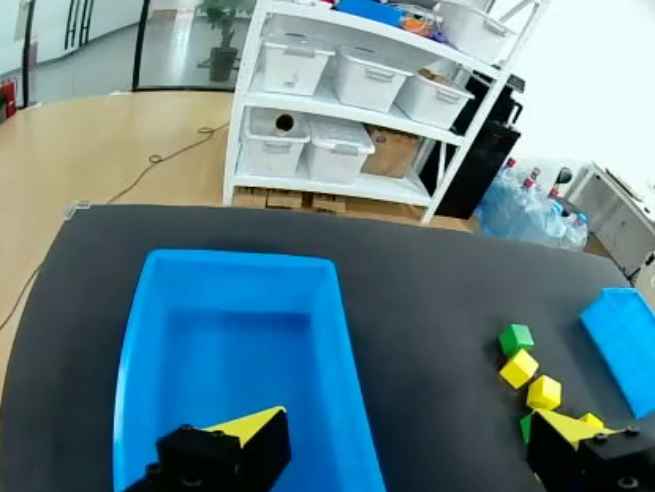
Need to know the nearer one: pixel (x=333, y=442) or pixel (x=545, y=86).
pixel (x=333, y=442)
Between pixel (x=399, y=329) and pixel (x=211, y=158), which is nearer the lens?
pixel (x=399, y=329)
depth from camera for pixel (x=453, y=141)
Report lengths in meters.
1.51
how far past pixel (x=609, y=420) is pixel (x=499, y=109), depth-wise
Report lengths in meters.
1.28
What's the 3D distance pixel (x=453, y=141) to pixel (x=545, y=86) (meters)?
0.97
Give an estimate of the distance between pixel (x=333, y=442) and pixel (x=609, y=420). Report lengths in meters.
0.40
